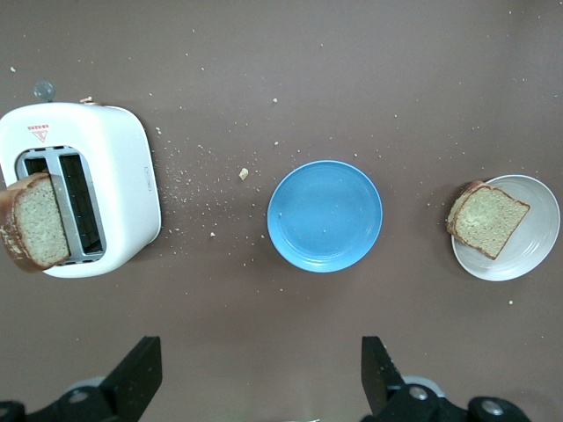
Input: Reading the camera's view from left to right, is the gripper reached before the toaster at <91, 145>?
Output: no
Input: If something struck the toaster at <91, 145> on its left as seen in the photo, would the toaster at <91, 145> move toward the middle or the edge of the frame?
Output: the middle
